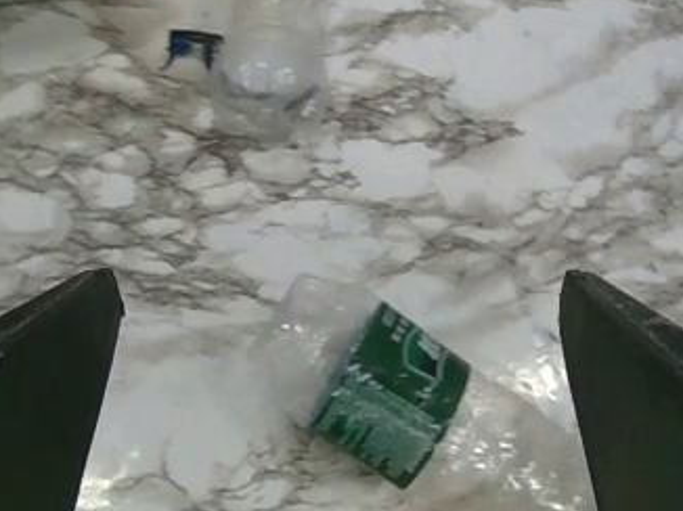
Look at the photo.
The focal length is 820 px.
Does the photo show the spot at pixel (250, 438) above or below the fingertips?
below

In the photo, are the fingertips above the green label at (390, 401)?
yes

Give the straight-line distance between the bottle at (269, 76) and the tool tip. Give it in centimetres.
28.1cm

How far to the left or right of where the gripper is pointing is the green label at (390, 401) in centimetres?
1.6cm right

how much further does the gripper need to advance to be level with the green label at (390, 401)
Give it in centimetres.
8.3cm

